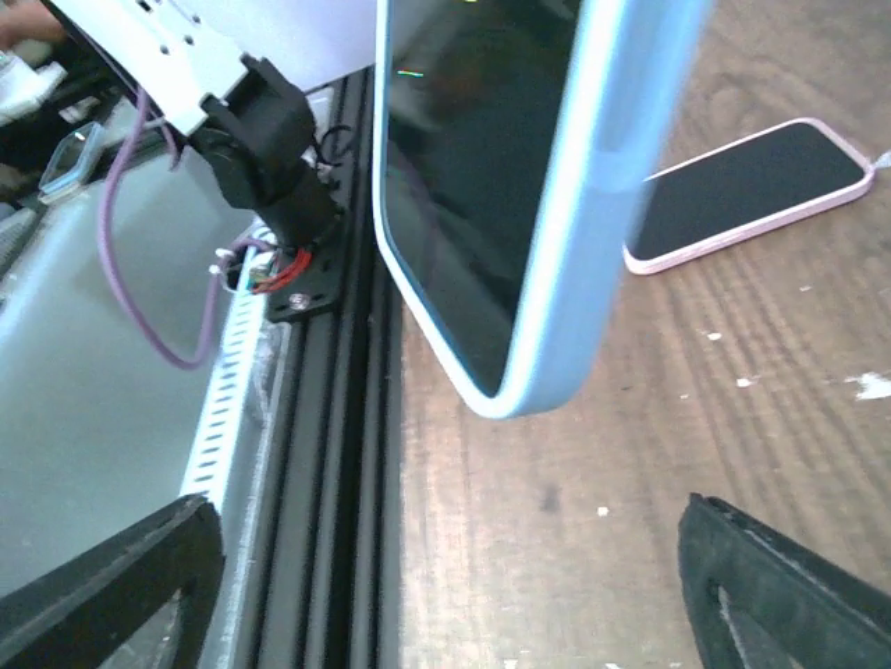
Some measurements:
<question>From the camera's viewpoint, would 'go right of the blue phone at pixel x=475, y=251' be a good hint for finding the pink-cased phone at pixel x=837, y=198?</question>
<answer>yes</answer>
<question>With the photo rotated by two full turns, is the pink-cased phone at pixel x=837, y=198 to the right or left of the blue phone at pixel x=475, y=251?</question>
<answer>right</answer>
